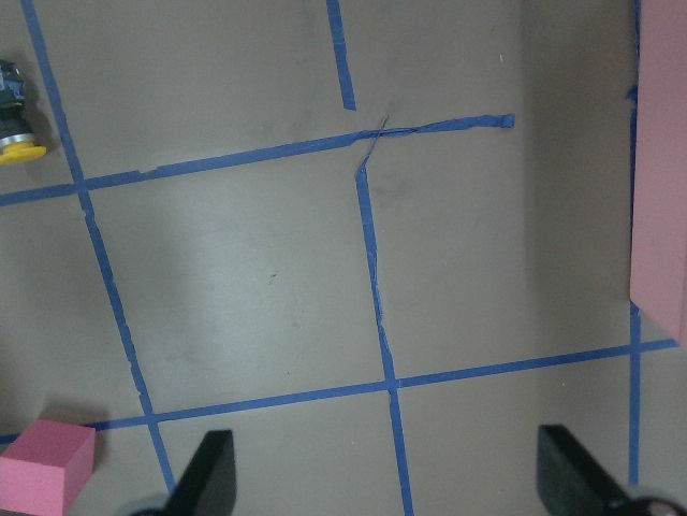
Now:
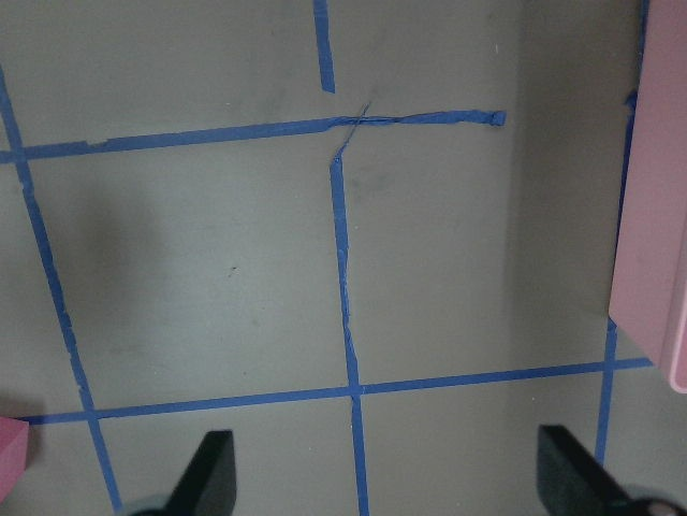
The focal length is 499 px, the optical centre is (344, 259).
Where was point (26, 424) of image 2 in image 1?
[93, 430]
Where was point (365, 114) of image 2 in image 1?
[384, 127]
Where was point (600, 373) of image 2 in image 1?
[627, 356]
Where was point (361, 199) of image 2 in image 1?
[386, 204]
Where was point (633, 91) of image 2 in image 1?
[634, 86]
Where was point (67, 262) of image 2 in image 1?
[125, 279]
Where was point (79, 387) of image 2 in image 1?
[140, 393]
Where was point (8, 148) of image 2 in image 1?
[71, 181]
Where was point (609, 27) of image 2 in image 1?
[605, 30]
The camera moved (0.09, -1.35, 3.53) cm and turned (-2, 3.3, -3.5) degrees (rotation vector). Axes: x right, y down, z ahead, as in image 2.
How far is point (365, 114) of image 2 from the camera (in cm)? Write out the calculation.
Same point in image 1: (384, 127)
Lens distortion: small
With the camera's turn undone = (384, 127) rotated by (2, -3.3, 3.5) degrees = (364, 111)
Parallax in y = 111 − 114 = -3 px, too small to triangulate
Estimated depth ≈ 38.4 cm
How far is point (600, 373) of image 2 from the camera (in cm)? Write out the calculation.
Same point in image 1: (627, 356)
Lens distortion: small
With the camera's turn undone = (627, 356) rotated by (2, -3.3, 3.5) degrees = (583, 351)
Parallax in y = 351 − 373 = -22 px
Pixels from centre = 351 − 259 = 92 px
Depth = (focal length × move down − pixels from centre × move ahead) ÷ parallax = (499 × (-1.35) − 92 × 3.53) ÷ (-22) = (-673.65 − 324.76) ÷ (-22) = -998.41 ÷ (-22) = 45.4 cm
